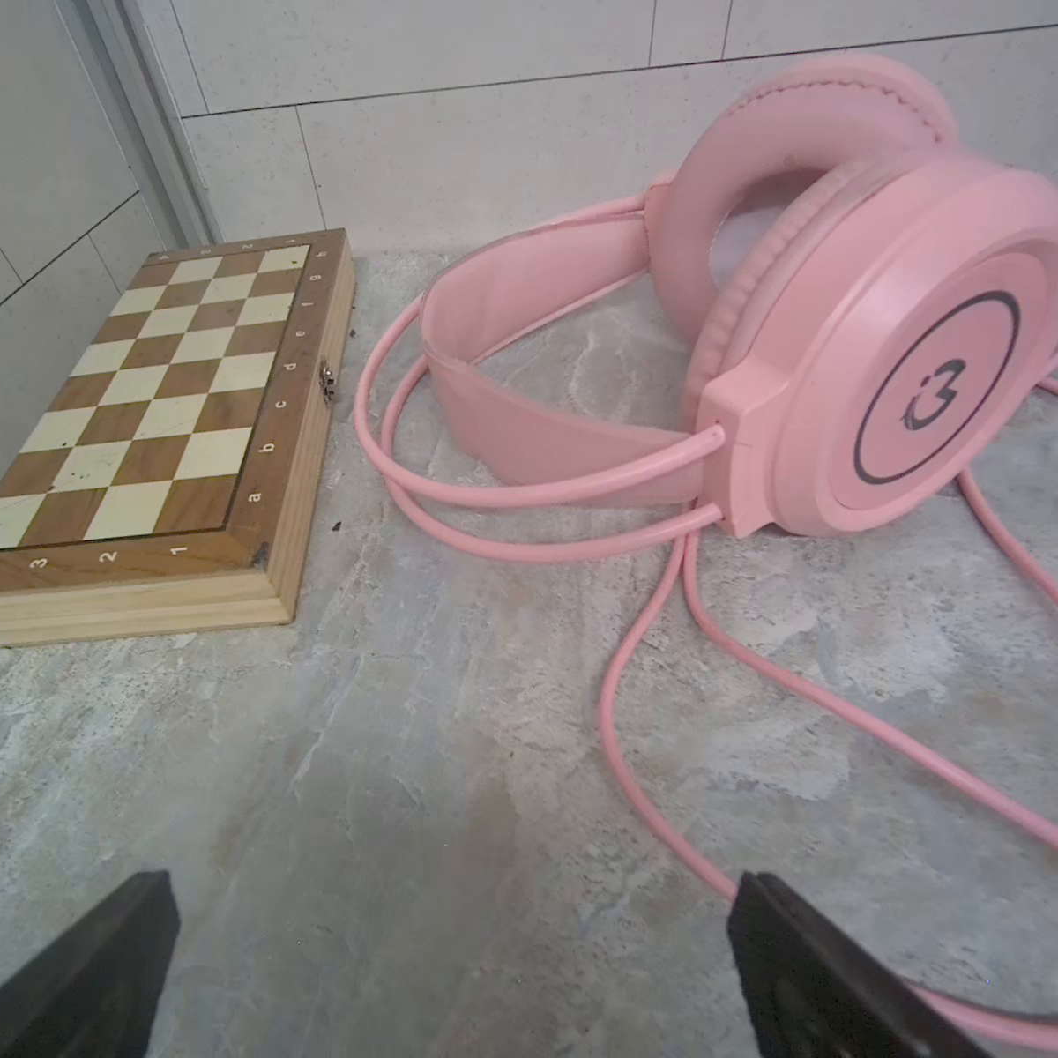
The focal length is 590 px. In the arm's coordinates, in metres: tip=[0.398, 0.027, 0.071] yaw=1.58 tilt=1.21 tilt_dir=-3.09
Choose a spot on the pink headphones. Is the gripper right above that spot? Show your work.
Pink headphones: at (876, 339)
Going straight down, the gripper lands at: (480, 984)
Gap right in the image ≈ 0.108 m
Gap up in the image ≈ 0.106 m
Image right, in the arm's axes = (cos(yaw), sin(yaw)) = (cos(1.58), sin(1.58)) = (-0.009, 1.000)
Image up, in the arm's axes = (-sin(yaw), cos(yaw)) = (-1.000, -0.009)
Move = gap right * image right + gap up * image up = 0.108 * (-0.009, 1.000) + 0.106 * (-1.000, -0.009) = (-0.107, 0.107) m
Target = tip + move = (0.398, 0.027) + (-0.107, 0.107) = (0.291, 0.134) m
Distance to move = sqrt((-0.107)^2 + 0.107^2) = 0.151 m
Lined up (within 0.02 m)? 0.151 >= 0.02, so no
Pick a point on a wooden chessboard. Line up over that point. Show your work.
Wooden chessboard: at (141, 526)
Going straight down, the gripper lands at: (480, 984)
Gap right in the image ≈ -0.111 m
Gap up in the image ≈ 0.126 m
Image right, in the arm's axes = (cos(yaw), sin(yaw)) = (cos(1.58), sin(1.58)) = (-0.009, 1.000)
Image up, in the arm's axes = (-sin(yaw), cos(yaw)) = (-1.000, -0.009)
Move = gap right * image right + gap up * image up = -0.111 * (-0.009, 1.000) + 0.126 * (-1.000, -0.009) = (-0.125, -0.112) m
Target = tip + move = (0.398, 0.027) + (-0.125, -0.112) = (0.273, -0.085) m
Distance to move = sqrt((-0.125)^2 + (-0.112)^2) = 0.168 m
Lined up before the move (within 0.02 m)? 0.168 >= 0.02, so no
